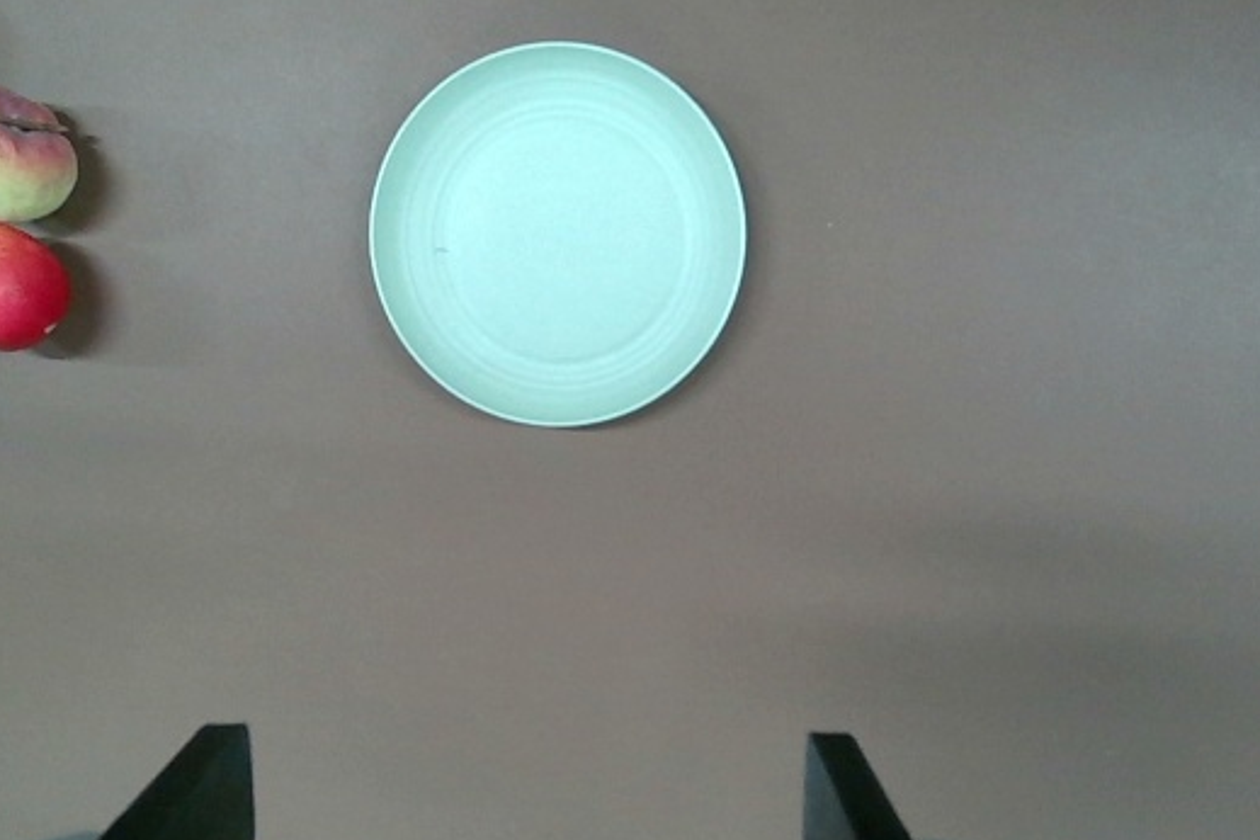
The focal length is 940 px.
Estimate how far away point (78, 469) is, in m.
0.638
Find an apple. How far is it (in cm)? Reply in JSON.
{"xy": [1, 159], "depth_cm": 54.3}
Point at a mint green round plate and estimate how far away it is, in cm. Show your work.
Position in the image: (557, 207)
Edge pixels: (544, 423), (571, 45)
Span in the image = √((571 − 544)² + (423 − 45)²) = 379 px
Physical span ≈ 22.8 cm
Distance from the camera = focal length × physical span ÷ span in the image = 940 × 22.8 ÷ 379 = 56.5 cm
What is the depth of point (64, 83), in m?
0.601
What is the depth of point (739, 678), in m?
0.615
